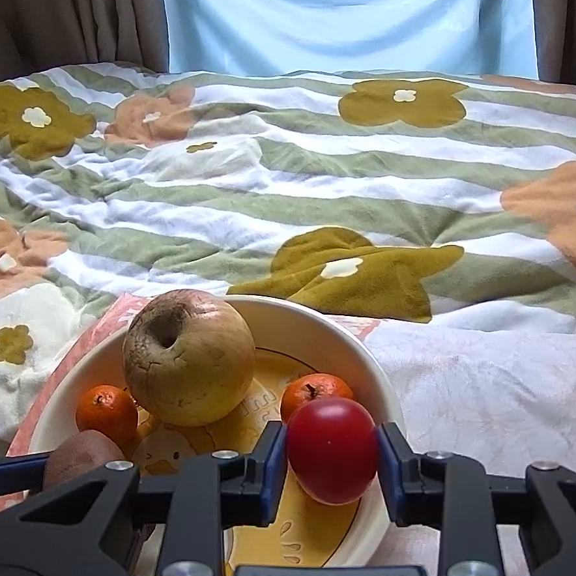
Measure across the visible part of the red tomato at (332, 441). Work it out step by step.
Actual span ≈ 3.1 cm
Endpoints: (332, 397), (332, 504)
Span in pixels = 504 − 397 = 107 px
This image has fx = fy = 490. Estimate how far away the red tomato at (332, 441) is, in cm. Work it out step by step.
Distance = focal length × actual span / span in pixels = 490 × 3.1 / 107 = 14.2 cm
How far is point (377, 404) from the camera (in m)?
0.236
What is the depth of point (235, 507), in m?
0.095
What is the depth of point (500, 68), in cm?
128.2
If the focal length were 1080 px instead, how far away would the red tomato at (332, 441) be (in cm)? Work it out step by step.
Distance = focal length × actual span / span in pixels = 1080 × 3.1 / 107 = 31.3 cm
